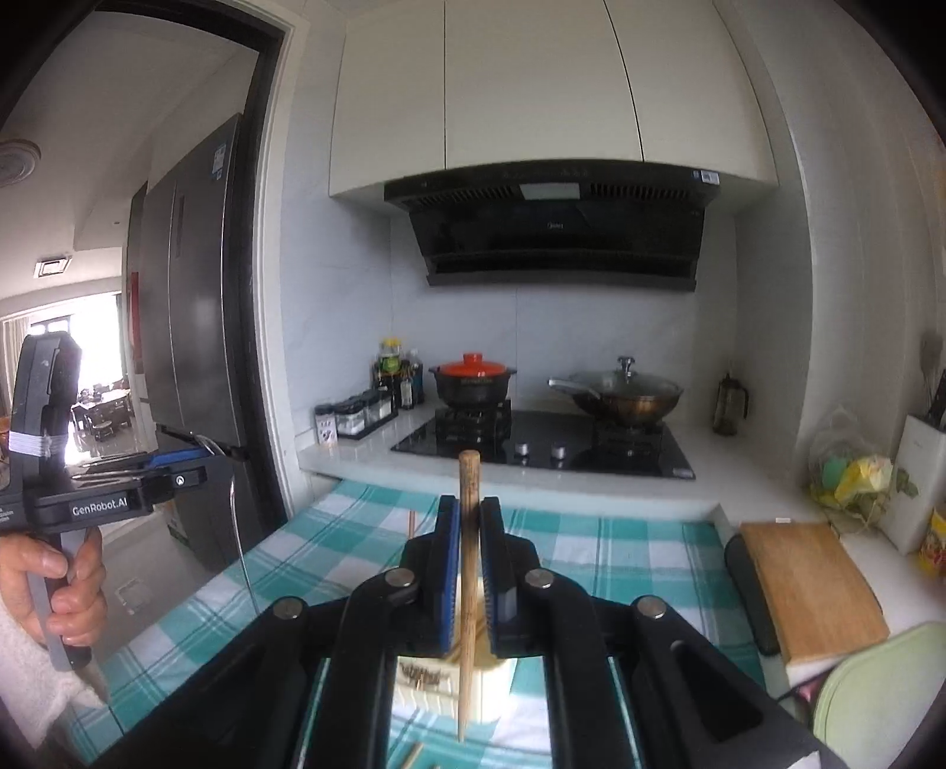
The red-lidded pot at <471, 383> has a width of 204 millimeters.
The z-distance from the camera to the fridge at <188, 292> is 868 millimeters.
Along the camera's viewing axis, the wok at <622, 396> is 779 millimeters out.
